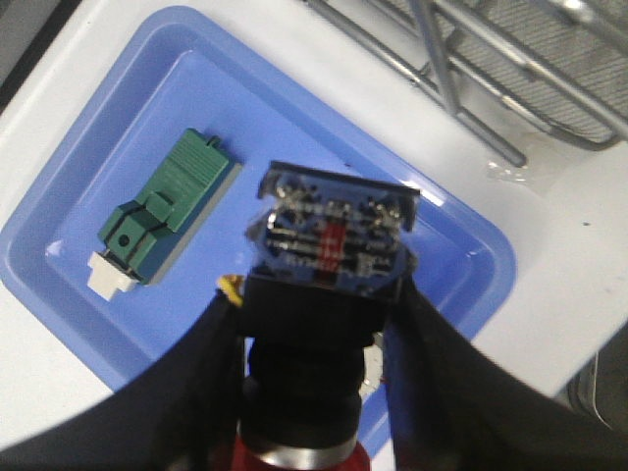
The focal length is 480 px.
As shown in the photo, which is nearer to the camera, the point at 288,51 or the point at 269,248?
the point at 269,248

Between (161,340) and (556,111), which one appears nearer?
(556,111)

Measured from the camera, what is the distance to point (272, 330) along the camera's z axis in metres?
0.107

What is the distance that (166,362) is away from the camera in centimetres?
8.5

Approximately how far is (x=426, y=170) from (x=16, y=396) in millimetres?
389

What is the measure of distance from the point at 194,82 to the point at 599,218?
1.023 ft

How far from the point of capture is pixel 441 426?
74 millimetres

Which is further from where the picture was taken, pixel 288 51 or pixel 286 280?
pixel 288 51

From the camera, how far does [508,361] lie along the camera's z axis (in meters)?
0.331

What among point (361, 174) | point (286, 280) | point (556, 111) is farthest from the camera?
point (361, 174)

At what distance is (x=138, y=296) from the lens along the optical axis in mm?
389

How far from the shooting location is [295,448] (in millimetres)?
103

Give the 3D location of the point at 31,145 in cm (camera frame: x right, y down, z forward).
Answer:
(-24.3, -5.8, 41.6)

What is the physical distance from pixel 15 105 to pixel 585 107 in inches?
17.17

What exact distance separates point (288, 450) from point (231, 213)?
0.930 feet

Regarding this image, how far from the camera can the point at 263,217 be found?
4.45 inches

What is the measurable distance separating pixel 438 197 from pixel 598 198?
10.9cm

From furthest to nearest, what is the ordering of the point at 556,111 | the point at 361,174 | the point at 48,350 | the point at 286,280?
1. the point at 48,350
2. the point at 361,174
3. the point at 556,111
4. the point at 286,280

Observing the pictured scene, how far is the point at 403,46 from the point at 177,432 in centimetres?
33.2

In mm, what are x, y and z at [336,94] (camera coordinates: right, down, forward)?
(16, -91, 367)

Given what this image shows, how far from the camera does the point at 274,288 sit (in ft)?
0.350

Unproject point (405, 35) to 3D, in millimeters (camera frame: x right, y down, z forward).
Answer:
(66, -129, 350)

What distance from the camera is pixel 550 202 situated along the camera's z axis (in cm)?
33.2
